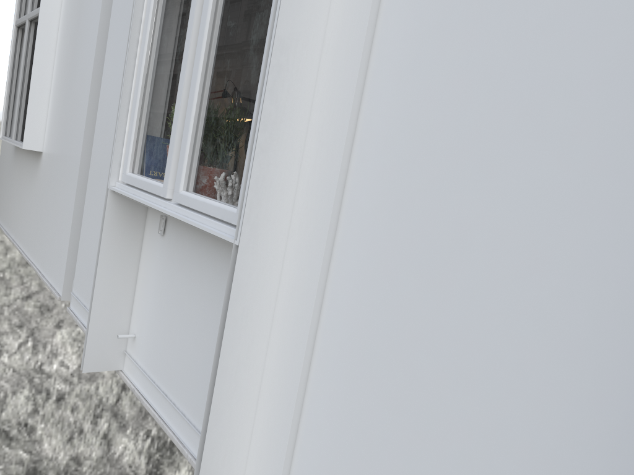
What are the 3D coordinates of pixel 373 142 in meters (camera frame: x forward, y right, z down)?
(1.29, 0.13, -0.22)

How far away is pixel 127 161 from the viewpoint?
219 cm

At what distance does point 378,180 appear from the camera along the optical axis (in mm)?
1270

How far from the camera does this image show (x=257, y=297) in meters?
1.47

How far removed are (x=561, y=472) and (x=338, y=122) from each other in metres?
0.88

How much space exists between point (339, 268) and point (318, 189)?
0.69 feet

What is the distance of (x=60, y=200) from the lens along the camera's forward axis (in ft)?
11.4

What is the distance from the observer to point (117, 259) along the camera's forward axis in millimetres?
2309

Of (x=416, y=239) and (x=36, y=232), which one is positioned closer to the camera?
(x=416, y=239)

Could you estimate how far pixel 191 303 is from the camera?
6.42 ft

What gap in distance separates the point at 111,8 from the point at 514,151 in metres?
2.87

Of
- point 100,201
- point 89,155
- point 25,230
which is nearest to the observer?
point 100,201

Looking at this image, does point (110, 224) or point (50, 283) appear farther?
point (50, 283)

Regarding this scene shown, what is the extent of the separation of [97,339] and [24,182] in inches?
104

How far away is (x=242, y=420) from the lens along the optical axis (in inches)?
59.8

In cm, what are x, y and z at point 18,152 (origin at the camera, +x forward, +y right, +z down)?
(469, -255, -71)

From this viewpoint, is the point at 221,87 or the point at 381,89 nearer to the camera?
the point at 381,89

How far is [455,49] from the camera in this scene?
112 cm

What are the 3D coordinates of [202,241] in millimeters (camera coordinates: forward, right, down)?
(1932, -404, 21)

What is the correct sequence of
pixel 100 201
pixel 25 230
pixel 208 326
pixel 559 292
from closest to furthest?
pixel 559 292 → pixel 208 326 → pixel 100 201 → pixel 25 230

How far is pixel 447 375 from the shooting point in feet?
3.54

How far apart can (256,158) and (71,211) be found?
7.53 feet

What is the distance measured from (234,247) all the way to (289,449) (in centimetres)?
55
